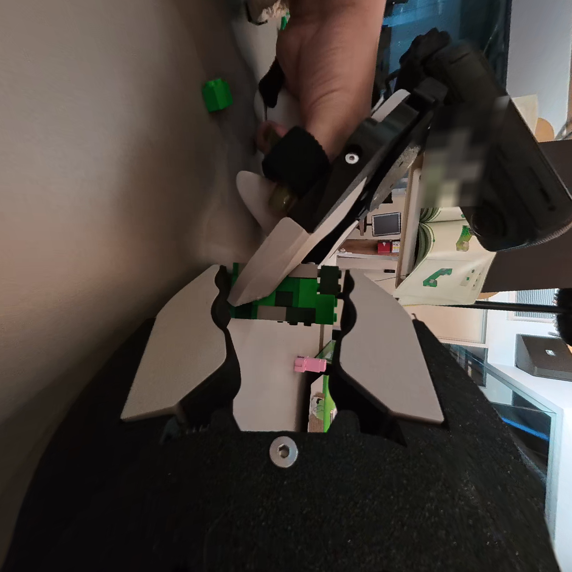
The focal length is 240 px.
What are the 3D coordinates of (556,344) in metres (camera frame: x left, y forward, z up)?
(-3.284, 2.912, -0.707)

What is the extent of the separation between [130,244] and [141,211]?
0.046 feet

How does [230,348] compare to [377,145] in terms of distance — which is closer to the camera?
[230,348]

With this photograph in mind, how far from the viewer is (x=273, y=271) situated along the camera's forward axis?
0.120m

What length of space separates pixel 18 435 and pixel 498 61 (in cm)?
539.8

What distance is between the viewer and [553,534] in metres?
2.004

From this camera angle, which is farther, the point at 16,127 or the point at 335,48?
the point at 335,48

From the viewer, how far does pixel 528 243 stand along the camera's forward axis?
4.74 inches

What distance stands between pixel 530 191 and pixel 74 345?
0.654ft

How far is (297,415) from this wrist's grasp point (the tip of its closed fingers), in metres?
0.282

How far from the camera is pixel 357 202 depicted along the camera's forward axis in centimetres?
16.2

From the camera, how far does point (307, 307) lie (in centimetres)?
13.4

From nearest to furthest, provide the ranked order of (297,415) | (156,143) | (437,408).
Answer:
(437,408) → (156,143) → (297,415)

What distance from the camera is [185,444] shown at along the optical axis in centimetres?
5.0

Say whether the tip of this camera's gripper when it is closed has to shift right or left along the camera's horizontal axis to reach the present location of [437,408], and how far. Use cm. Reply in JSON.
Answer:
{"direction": "right", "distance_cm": 3.9}

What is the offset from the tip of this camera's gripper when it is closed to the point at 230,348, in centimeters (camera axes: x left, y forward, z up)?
(1.8, -6.7, -2.9)

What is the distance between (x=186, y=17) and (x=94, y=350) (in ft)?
0.489

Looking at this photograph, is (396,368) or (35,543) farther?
(396,368)

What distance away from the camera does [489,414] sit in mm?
60

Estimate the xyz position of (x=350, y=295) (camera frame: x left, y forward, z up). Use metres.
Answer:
(-0.028, 0.103, -0.004)

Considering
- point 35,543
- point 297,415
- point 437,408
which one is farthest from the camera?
point 297,415

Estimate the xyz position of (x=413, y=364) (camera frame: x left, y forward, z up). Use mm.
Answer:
(-39, 73, -24)

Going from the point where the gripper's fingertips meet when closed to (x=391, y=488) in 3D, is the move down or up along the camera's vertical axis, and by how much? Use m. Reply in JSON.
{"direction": "down", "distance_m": 0.047}

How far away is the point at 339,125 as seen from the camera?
12.3 cm

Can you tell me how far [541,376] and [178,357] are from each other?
4.180 metres

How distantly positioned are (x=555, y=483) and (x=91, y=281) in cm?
347.3

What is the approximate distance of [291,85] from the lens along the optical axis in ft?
0.472
